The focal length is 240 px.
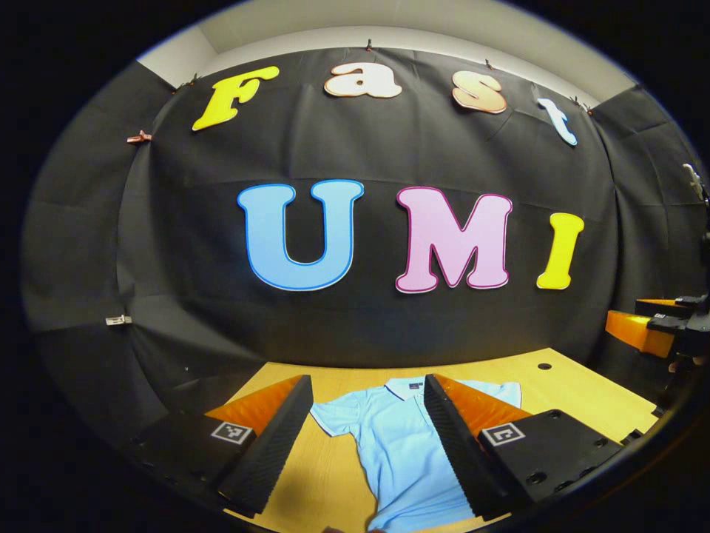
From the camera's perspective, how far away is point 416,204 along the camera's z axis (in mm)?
576

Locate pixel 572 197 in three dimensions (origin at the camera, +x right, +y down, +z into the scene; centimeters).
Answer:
(76.6, -29.5, 54.2)

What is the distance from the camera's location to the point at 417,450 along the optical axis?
318mm

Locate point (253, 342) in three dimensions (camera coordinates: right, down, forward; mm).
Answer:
(-330, 269, 679)

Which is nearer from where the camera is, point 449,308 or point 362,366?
point 449,308

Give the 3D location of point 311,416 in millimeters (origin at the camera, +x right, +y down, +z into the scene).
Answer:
(-114, 403, 459)

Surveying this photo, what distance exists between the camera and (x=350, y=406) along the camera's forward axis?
50.8 centimetres

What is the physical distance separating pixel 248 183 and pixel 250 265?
0.251 m

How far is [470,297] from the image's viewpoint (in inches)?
24.31

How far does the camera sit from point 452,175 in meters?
0.567

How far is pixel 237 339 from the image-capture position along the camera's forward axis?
66.5cm

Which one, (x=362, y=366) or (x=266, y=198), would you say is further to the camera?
(x=362, y=366)

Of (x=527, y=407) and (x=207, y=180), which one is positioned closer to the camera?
(x=527, y=407)

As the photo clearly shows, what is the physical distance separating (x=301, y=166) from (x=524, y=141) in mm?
719

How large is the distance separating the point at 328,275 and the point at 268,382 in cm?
41.1

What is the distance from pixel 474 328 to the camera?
2.103 ft

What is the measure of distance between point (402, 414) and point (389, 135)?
81.2 centimetres

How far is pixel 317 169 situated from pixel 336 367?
0.669 m

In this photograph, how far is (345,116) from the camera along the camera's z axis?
0.555 metres

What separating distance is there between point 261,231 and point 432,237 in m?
0.441

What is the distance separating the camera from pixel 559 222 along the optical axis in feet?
1.836
